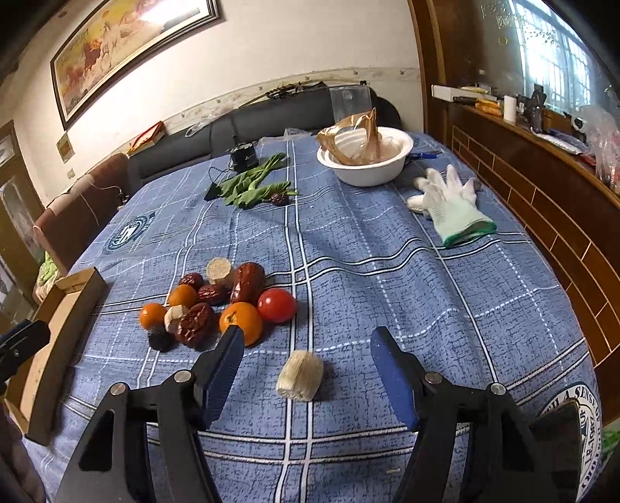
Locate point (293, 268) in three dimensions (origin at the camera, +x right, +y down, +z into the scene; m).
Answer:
(-0.013, 0.002, 0.237)

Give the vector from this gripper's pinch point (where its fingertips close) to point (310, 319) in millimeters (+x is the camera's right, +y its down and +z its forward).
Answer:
(2, 7, 63)

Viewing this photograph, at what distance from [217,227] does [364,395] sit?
277mm

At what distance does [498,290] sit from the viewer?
0.162 meters

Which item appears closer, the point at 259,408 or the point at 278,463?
the point at 278,463

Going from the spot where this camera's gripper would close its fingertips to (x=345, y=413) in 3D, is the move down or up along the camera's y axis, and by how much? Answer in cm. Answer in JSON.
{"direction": "down", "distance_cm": 5.9}

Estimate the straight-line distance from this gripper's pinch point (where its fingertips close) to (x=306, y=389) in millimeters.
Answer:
41

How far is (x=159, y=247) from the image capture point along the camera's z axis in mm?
328

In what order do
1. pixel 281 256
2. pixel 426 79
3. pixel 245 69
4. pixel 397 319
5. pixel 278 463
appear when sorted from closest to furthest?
1. pixel 278 463
2. pixel 397 319
3. pixel 281 256
4. pixel 426 79
5. pixel 245 69

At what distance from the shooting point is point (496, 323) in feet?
0.476

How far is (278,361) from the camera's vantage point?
6.66 inches

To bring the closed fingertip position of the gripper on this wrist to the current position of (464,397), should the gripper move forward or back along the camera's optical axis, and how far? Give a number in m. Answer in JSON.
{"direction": "back", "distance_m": 0.069}

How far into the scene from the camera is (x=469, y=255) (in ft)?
0.663

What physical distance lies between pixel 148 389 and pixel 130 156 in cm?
193.3

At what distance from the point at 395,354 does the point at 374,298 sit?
0.099m

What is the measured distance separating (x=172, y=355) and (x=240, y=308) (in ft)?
0.298

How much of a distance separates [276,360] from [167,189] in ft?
1.930

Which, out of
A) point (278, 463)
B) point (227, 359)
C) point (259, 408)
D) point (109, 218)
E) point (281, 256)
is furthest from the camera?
point (109, 218)

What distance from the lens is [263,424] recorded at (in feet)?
0.444

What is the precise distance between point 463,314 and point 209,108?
170.5 centimetres

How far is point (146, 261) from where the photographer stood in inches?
11.76

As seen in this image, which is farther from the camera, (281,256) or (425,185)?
(425,185)

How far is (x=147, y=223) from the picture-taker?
1.379 feet

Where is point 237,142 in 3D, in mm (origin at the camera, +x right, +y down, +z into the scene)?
(-384, -698, 1160)

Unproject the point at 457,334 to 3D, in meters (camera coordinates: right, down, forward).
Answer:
(0.103, 0.046, 0.134)

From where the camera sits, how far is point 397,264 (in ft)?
0.714

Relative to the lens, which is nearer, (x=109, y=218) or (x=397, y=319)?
(x=397, y=319)
